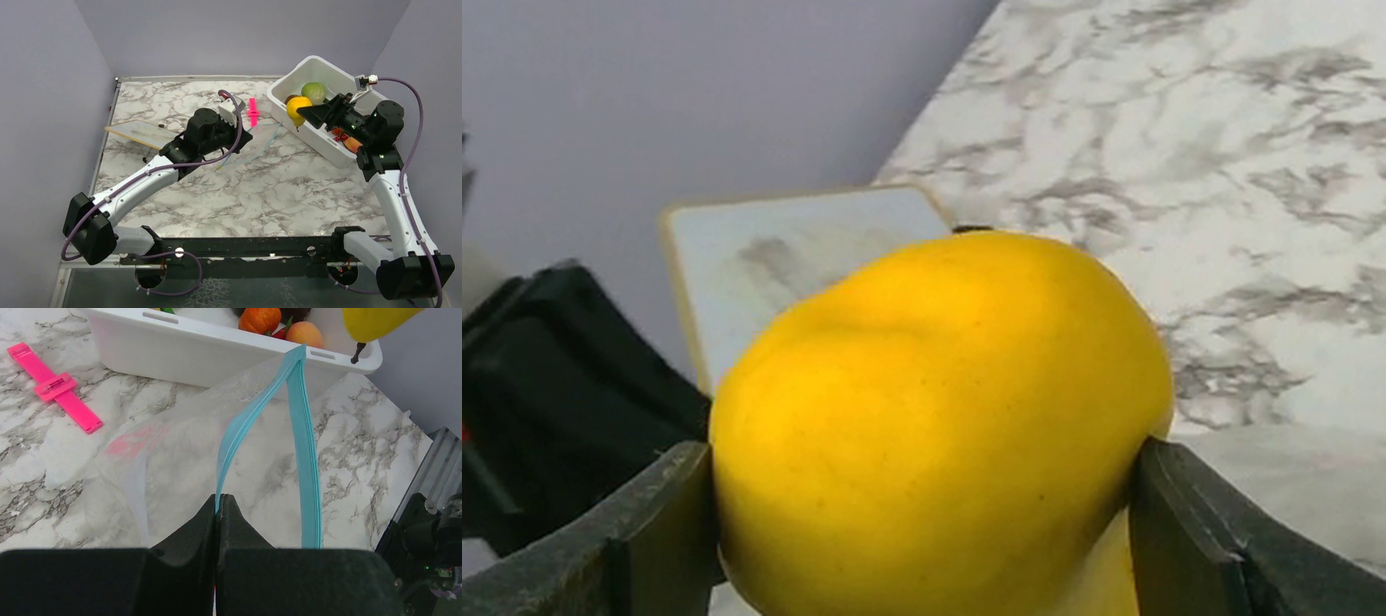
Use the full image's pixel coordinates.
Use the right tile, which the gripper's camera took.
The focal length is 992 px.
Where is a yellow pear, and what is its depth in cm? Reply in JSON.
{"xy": [928, 399], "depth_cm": 12.3}
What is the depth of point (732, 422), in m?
0.13
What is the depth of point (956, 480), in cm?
12.1
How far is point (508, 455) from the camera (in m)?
0.28
